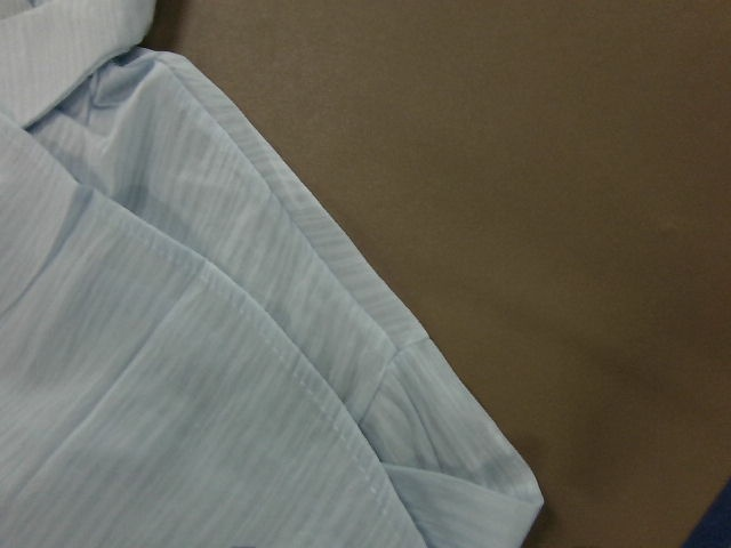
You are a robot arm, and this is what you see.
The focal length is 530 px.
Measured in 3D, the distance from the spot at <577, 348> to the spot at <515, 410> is 27 millimetres.
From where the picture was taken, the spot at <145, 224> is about 194 millimetres away.
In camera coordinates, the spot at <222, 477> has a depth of 176 millimetres.
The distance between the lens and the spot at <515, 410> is 165 millimetres.
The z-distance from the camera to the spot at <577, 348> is 164 millimetres.
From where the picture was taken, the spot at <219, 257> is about 191 millimetres away.
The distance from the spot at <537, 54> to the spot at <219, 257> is 132 millimetres.
